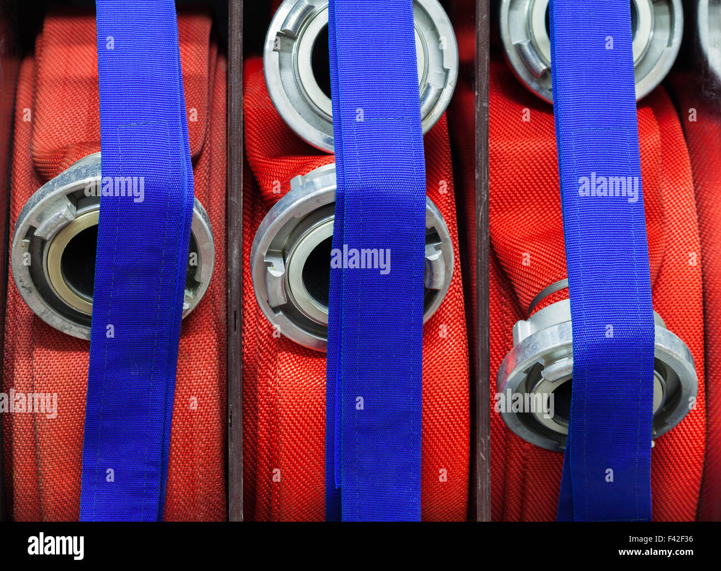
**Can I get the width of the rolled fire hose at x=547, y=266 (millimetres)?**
116 mm.

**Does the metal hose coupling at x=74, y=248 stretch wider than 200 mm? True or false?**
False.

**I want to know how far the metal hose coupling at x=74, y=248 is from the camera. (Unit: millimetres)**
594 mm.

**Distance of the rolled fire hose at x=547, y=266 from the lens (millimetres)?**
613 mm.

